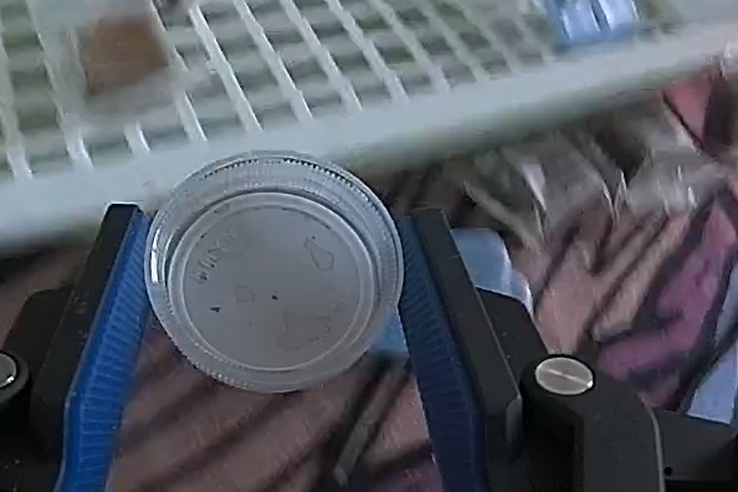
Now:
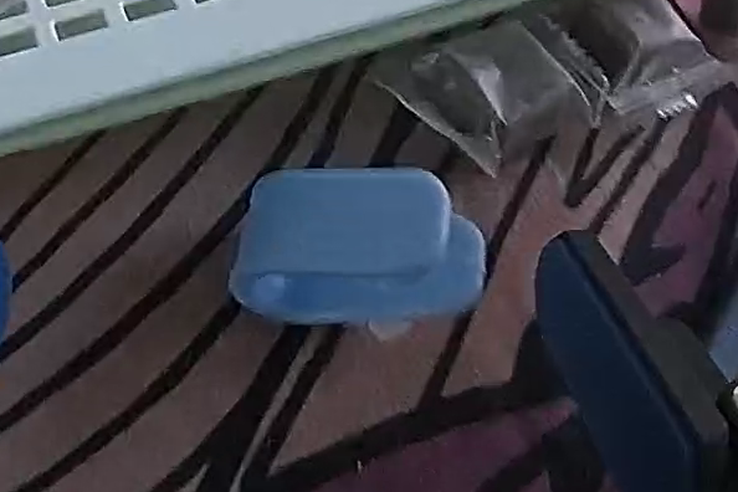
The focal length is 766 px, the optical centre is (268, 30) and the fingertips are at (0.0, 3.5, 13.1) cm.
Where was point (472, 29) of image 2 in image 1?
[520, 135]
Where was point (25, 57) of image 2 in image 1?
[179, 145]
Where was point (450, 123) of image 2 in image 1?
[503, 206]
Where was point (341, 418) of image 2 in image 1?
[419, 422]
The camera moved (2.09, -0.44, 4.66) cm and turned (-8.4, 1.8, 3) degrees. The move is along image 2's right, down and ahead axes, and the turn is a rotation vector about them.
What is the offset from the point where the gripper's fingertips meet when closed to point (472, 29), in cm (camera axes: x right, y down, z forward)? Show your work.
In image 1: (520, 135)
Lens distortion: too large to triangulate
Estimated depth: about 16.7 cm
Right of the camera: about 4.6 cm
Down from the camera: about 0.0 cm
From the fingertips = (right, down, depth) - fingertips = (4.6, 0.0, 16.7) - (0.0, 3.5, 13.1) = (4.6, -3.5, 3.6) cm
Would the fingertips close on that exact spot? no
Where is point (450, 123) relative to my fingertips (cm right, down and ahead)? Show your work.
In image 1: (503, 206)
Lens distortion: too large to triangulate
Estimated depth: about 15.1 cm
Right of the camera = (x - centre x) * depth / focal length = (450 - 268) * 15.1 / 766 = 3.6 cm
Down from the camera = (y - centre y) * depth / focal length = (123 - 30) * 15.1 / 766 = 1.8 cm
From the fingertips = (right, down, depth) - fingertips = (3.6, 1.8, 15.1) - (0.0, 3.5, 13.1) = (3.6, -1.7, 2.0) cm
Would the fingertips close on that exact spot? no
